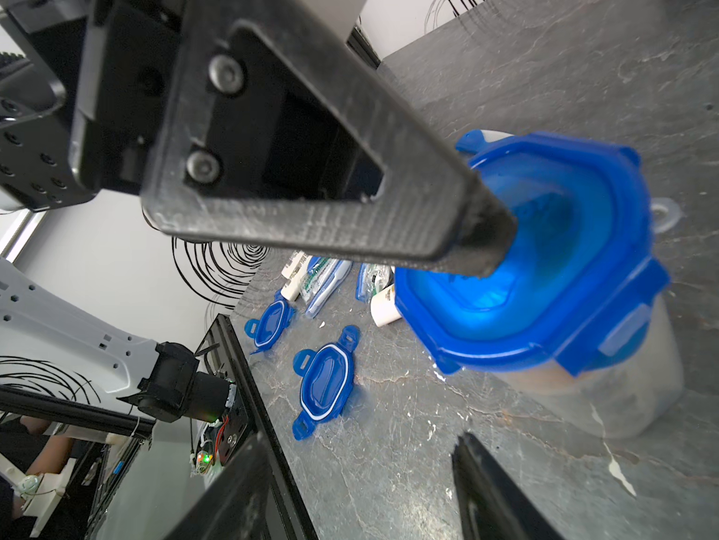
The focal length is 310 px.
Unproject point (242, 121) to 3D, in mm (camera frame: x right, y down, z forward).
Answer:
(-30, -35, 80)

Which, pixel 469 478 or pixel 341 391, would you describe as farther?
pixel 341 391

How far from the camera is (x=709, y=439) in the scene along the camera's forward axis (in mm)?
149

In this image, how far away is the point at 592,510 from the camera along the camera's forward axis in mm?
166

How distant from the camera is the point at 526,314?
8.9cm

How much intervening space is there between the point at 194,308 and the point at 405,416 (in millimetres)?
655

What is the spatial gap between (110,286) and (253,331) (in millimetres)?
359

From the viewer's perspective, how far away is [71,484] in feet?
3.420

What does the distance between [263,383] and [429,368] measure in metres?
0.297

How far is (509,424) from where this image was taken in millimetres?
213

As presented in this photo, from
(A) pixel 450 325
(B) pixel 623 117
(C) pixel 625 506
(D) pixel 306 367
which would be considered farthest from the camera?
(D) pixel 306 367

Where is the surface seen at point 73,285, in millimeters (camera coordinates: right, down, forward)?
(-576, 29, 633)

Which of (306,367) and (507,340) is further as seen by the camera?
(306,367)

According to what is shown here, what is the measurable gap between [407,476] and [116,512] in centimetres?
76.9

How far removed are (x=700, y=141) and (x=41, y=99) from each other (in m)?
0.381

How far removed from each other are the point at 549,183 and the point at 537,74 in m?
0.341

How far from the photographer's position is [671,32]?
0.260 m

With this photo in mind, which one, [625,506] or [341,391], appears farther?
[341,391]

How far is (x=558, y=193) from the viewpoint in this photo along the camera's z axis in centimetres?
9.7

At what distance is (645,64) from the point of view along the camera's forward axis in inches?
10.39

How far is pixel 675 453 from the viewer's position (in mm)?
155

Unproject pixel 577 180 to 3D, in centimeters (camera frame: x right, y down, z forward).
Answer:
(6.5, -2.5, 9.4)

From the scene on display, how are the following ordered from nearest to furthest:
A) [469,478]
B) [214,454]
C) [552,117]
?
[469,478] → [552,117] → [214,454]
